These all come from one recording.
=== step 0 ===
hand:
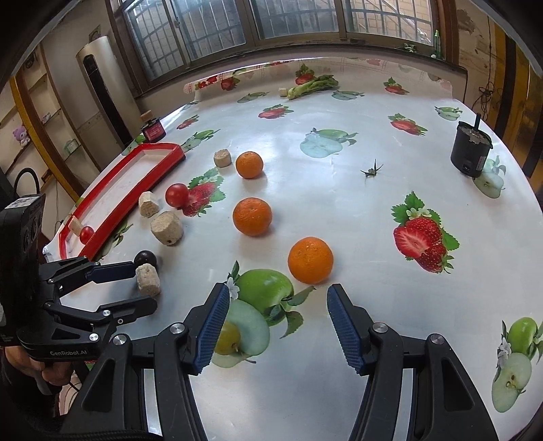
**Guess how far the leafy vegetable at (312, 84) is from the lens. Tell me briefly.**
Looks like 42.6 cm.

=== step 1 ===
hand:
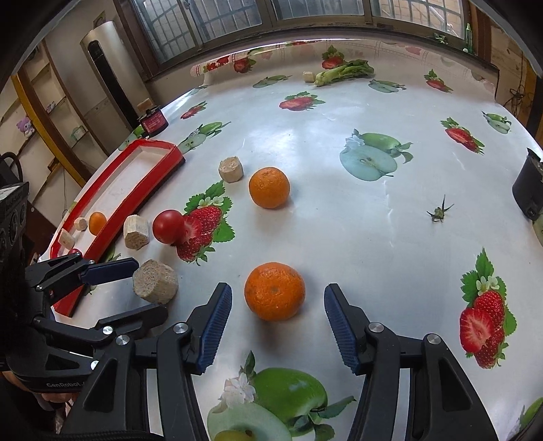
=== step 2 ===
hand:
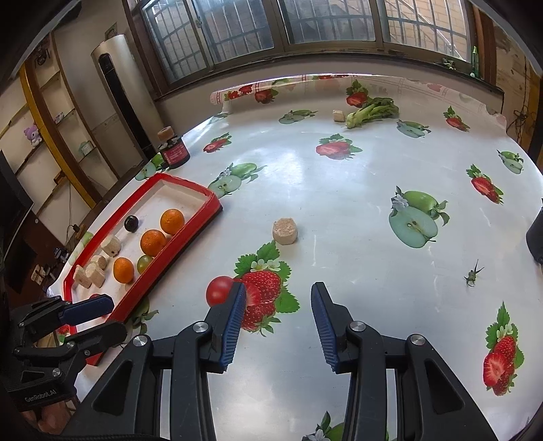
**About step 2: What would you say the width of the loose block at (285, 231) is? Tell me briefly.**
2.5 cm wide.

